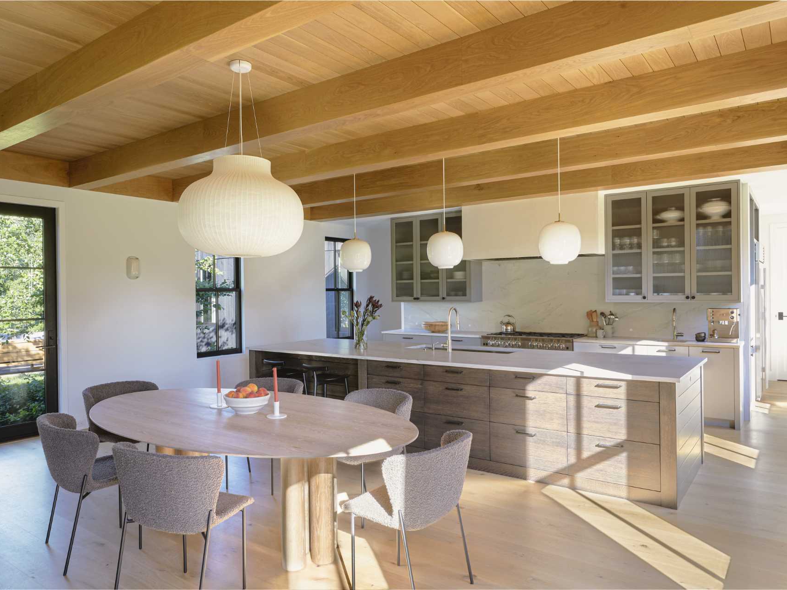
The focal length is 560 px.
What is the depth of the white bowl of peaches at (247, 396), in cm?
303.9
